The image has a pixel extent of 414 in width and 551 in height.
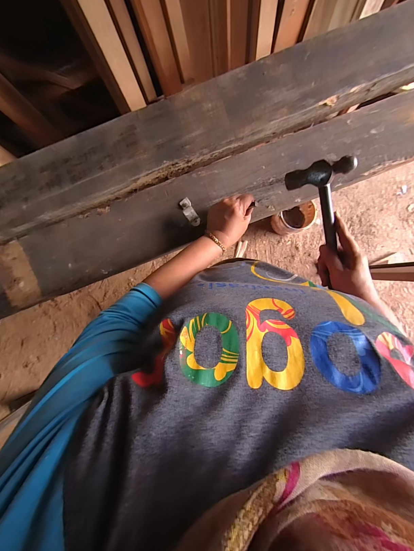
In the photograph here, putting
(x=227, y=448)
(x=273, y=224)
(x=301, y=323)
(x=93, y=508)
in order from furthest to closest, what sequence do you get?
1. (x=273, y=224)
2. (x=301, y=323)
3. (x=227, y=448)
4. (x=93, y=508)

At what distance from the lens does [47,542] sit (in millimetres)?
108

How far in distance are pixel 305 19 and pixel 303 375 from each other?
76.0 centimetres

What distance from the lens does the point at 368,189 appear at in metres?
1.230

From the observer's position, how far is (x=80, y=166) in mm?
474

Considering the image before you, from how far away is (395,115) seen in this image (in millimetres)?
462

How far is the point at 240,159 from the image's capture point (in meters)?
0.465

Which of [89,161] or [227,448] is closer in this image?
[227,448]

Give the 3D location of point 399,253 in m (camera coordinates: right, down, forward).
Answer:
(1.067, -0.122, 1.223)

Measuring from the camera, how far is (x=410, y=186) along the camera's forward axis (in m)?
1.220

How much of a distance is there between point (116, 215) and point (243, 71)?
401 mm

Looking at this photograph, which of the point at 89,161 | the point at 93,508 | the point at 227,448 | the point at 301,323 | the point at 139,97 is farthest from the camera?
the point at 139,97

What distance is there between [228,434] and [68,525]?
95 millimetres

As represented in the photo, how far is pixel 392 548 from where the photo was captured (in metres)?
0.069

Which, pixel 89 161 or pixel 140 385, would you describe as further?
pixel 89 161

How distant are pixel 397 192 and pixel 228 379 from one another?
1.580 m

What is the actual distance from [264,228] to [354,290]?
0.952m

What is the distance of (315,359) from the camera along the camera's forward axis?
193 mm

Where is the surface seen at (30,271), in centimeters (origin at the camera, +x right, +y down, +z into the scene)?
(-37.7, -0.8, 47.1)

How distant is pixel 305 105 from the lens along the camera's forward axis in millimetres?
460

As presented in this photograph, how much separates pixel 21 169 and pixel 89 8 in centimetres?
31.6

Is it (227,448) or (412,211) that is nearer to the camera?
(227,448)

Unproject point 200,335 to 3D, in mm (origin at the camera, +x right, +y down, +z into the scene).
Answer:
(-6, 54, 198)
